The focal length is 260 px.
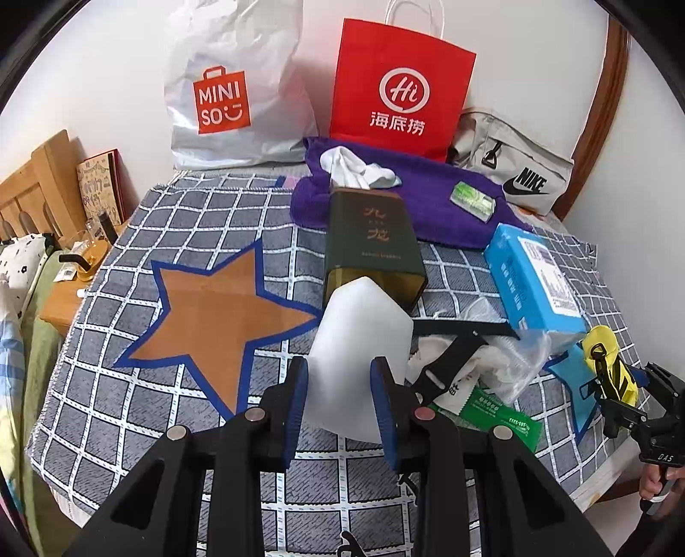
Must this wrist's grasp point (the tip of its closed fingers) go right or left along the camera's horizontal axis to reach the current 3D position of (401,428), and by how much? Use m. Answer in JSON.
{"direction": "right", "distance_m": 0.020}

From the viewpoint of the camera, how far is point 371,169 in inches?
13.97

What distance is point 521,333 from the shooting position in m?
0.225

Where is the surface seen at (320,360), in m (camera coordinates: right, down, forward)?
(-0.008, 0.030, 0.124)

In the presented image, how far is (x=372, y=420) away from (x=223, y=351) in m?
0.134

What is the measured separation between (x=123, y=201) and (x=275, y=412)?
2.646 ft

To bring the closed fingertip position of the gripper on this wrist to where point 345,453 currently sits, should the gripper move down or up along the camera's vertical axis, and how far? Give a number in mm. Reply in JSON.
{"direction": "down", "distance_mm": 74}

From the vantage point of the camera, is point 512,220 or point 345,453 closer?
point 345,453

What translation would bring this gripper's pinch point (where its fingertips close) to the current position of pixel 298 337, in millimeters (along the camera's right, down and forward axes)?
(-33, -2, 85)

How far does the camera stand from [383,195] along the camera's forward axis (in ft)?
0.842

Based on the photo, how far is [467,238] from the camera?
30.2 cm

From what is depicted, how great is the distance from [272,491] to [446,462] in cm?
14.1

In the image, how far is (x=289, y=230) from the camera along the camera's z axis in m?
0.288

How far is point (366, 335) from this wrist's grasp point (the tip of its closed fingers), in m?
0.022

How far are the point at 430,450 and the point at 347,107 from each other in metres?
0.467

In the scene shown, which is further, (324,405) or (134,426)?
(134,426)

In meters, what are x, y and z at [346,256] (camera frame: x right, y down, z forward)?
(0.006, -0.031, 0.194)

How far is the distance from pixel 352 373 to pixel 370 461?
3.51 inches

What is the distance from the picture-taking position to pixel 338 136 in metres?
0.404

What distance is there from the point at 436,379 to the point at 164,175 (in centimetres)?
72.2

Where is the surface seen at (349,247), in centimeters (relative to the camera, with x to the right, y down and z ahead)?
(0.8, -3.9, 20.0)

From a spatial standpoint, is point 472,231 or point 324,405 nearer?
point 324,405

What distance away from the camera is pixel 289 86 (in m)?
0.276

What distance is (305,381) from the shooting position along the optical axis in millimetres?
112

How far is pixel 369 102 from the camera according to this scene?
347 millimetres

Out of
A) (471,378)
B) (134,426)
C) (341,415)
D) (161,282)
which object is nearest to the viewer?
(341,415)

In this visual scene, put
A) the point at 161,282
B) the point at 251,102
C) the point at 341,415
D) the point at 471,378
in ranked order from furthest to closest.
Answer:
the point at 251,102, the point at 161,282, the point at 471,378, the point at 341,415
